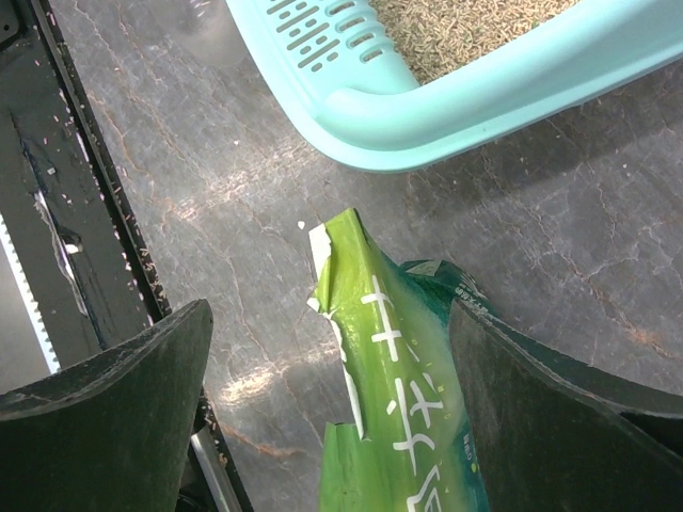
Now determine: the spot at (395, 450) or the spot at (520, 255), which is farther from the camera?
1) the spot at (395, 450)
2) the spot at (520, 255)
-> 2
Now determine: the spot at (66, 248) or the green bag at (386, 427), which is farther from the camera?
1) the green bag at (386, 427)
2) the spot at (66, 248)
-> 2
Now determine: the spot at (507, 392) or the spot at (418, 270), which is farther from the camera?
1) the spot at (507, 392)
2) the spot at (418, 270)
-> 2
How far would I have to move to get from the spot at (395, 450) to the spot at (418, 270) in a straight line?
1) 6.5in
2) 13.2in
-> 1
Say the depth of the spot at (132, 147).
1) 17.5in
2) 9.1in
-> 1
